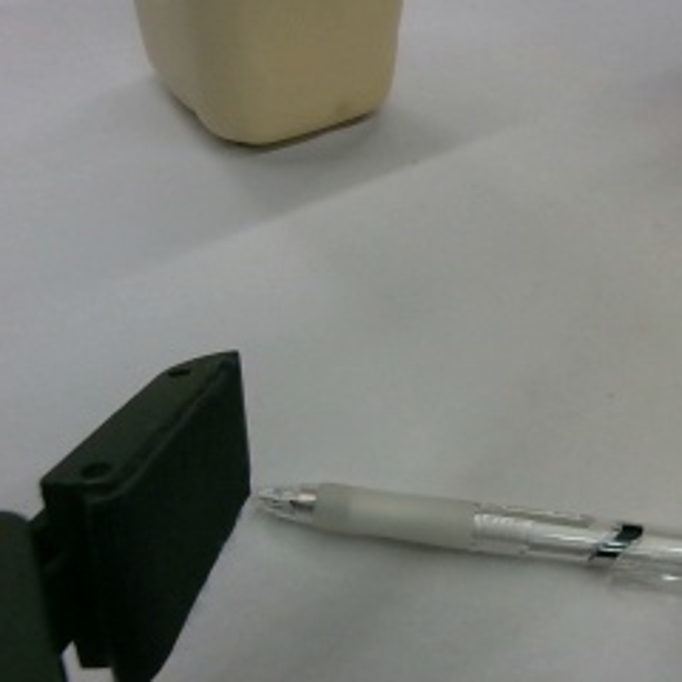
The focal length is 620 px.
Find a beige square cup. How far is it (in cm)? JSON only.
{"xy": [274, 63], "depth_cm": 21.0}
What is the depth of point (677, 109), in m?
0.313
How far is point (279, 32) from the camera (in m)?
0.203
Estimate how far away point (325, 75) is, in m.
0.227
